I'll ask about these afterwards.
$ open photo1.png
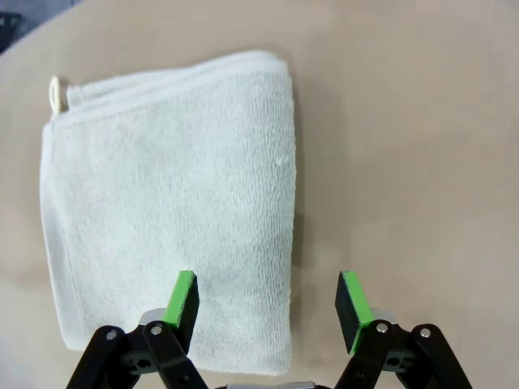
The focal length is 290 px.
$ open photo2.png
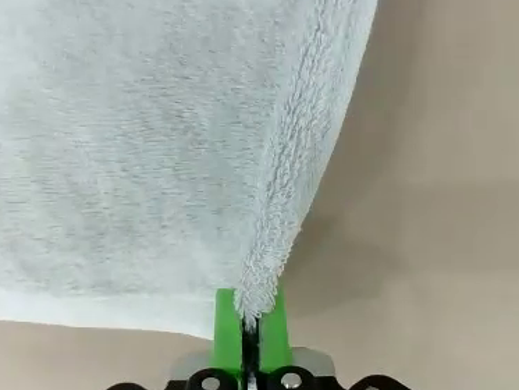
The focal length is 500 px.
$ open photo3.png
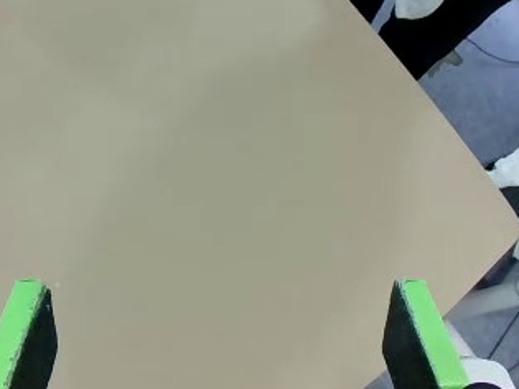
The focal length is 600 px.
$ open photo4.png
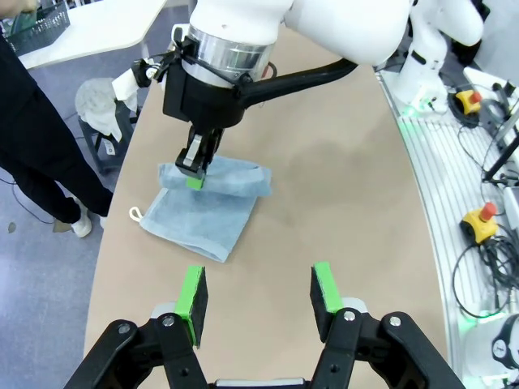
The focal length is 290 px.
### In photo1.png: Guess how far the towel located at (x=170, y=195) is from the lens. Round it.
7 inches

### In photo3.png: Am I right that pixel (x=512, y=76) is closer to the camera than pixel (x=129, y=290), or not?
no

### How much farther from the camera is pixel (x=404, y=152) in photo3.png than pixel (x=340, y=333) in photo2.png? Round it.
20 inches

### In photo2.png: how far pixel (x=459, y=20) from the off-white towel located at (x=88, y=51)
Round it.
5 inches

